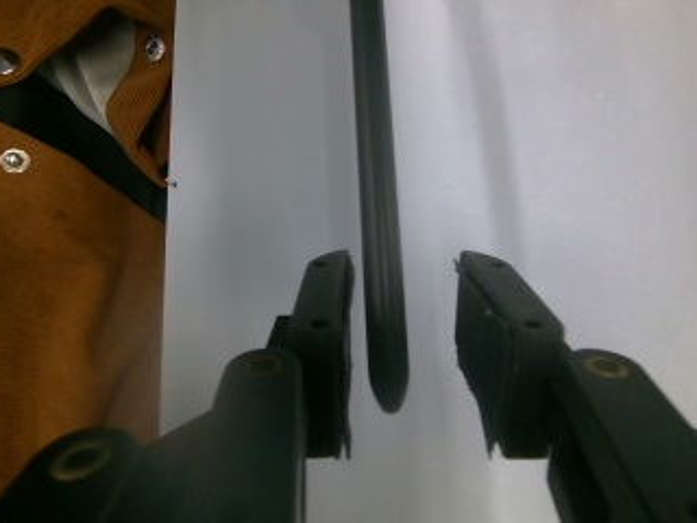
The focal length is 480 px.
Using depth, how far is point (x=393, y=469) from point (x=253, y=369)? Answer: I get 9.2 centimeters.
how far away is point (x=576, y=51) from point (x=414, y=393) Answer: roughly 11.8 centimeters
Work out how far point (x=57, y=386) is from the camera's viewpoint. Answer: I'd say 20.5 centimeters.
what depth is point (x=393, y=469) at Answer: 14.4 centimeters.
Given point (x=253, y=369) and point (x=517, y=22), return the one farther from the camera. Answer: It would be point (x=517, y=22).
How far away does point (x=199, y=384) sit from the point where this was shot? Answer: 15.5 centimeters or so.
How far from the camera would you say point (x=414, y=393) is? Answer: 14.5 centimeters or so.
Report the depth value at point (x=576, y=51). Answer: Close to 14.5 centimeters.
